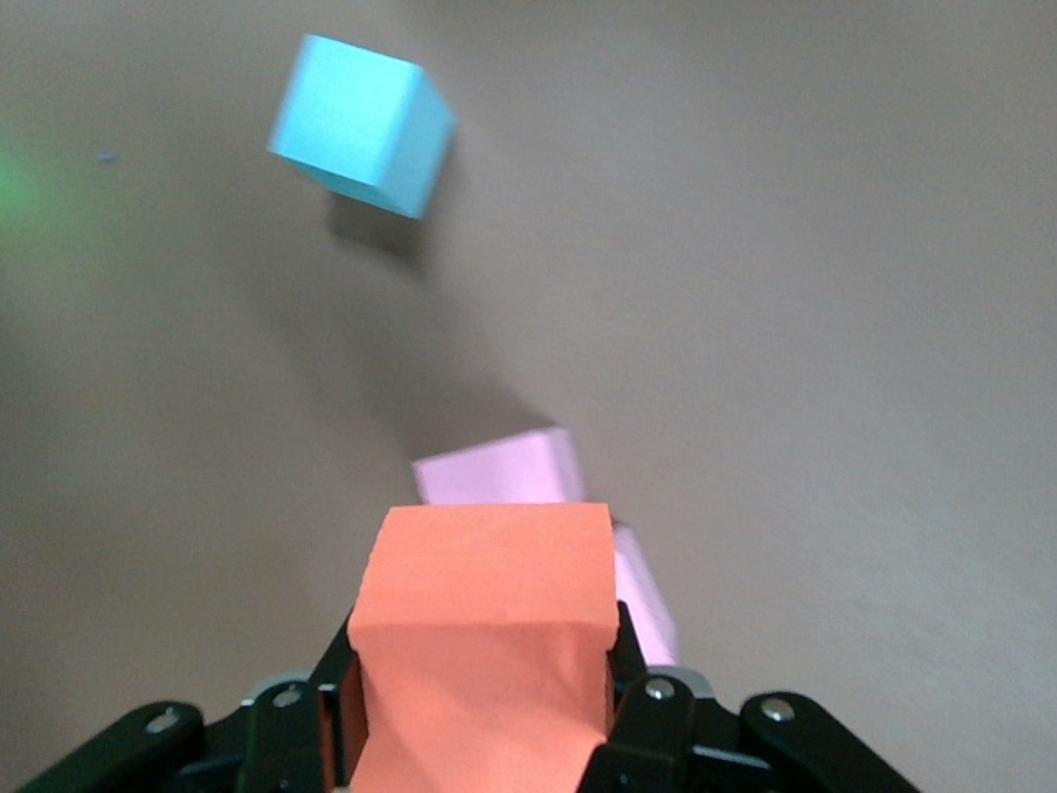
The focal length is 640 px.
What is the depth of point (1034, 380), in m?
0.302
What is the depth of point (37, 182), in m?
0.411
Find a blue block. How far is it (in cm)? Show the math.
Position in the image: (365, 123)
Endpoints: (285, 98), (445, 151)
Size in pixels = sqrt((445 - 285)^2 + (151 - 98)^2) = 169 px
Real size ≈ 8.6 cm
Distance from the camera = focal length * real size / size in pixels = 640 * 8.6 / 169 = 32.6 cm
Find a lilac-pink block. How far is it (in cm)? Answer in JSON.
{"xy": [530, 466], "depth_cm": 28.4}
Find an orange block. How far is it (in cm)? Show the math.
Position in the image: (483, 623)
Endpoints: (357, 648), (608, 648)
Size in pixels = 608 - 357 = 251 px
Real size ≈ 5.1 cm
Distance from the camera = focal length * real size / size in pixels = 640 * 5.1 / 251 = 13.0 cm
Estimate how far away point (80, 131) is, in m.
0.405
